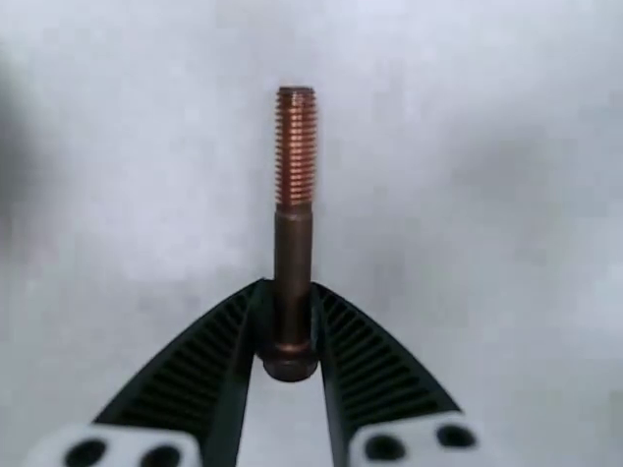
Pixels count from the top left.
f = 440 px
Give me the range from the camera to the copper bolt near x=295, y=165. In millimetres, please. 114 mm
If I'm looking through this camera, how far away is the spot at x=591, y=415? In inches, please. 7.3 in
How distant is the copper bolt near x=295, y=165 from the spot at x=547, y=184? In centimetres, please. 7.9 cm
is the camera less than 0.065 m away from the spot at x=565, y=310 no
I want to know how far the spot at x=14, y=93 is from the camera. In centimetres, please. 12.0 cm
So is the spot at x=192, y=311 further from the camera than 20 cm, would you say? no
